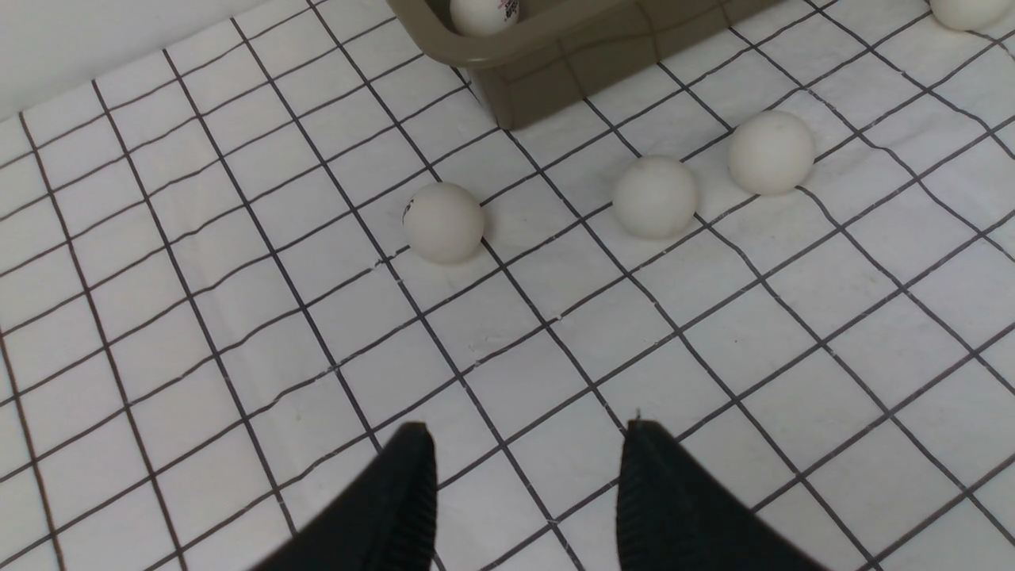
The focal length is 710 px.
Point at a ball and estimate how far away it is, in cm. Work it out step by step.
Position in the image: (773, 151)
Edges: (729, 153), (815, 153)
Apparent span = 815 - 729 = 86 px
True span ≈ 3.9 cm
Depth = focal length * true span / apparent span = 710 * 3.9 / 86 = 32.2 cm
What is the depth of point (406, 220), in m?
0.346
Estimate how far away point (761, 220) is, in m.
0.354
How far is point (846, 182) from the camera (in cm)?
35.9
